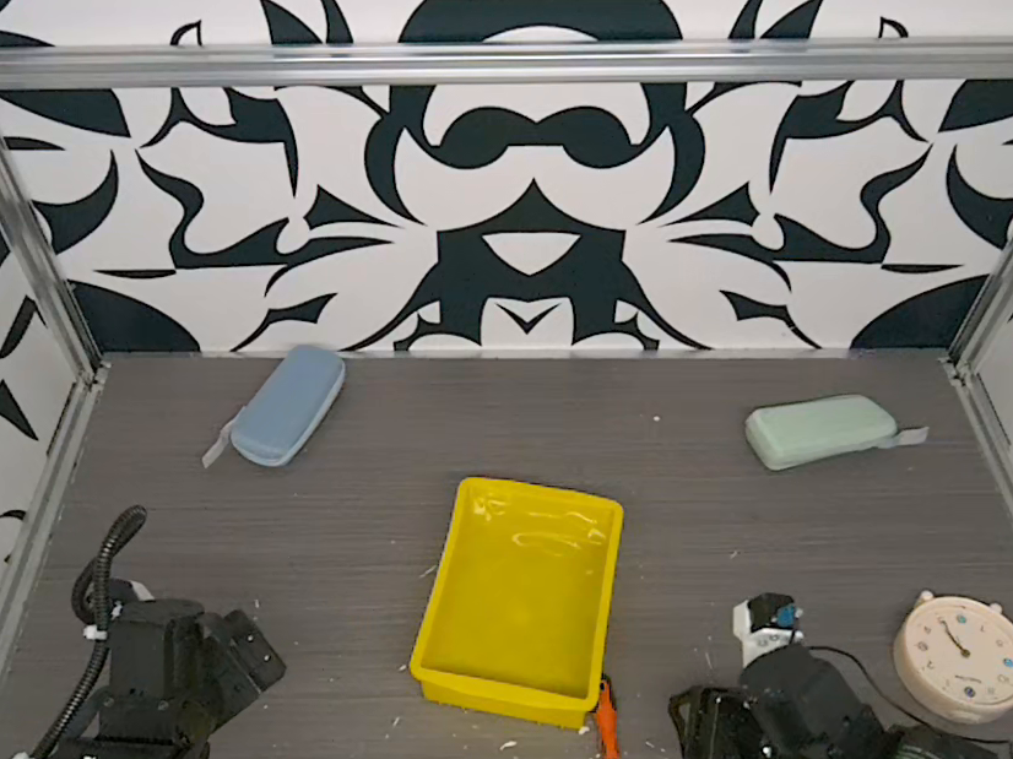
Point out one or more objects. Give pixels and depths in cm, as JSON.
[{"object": "yellow plastic bin", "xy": [516, 625], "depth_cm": 97.9}, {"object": "pink alarm clock", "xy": [965, 659], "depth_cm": 93.0}, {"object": "blue zipper case", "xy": [277, 419], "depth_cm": 113.9}]
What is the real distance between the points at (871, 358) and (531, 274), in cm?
48.2
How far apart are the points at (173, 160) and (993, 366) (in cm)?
107.6
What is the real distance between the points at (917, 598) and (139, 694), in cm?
77.3
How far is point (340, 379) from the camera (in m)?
1.179
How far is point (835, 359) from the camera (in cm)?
128.0
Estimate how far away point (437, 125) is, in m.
1.028
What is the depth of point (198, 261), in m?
1.161
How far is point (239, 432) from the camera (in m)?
1.125
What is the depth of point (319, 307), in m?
1.226
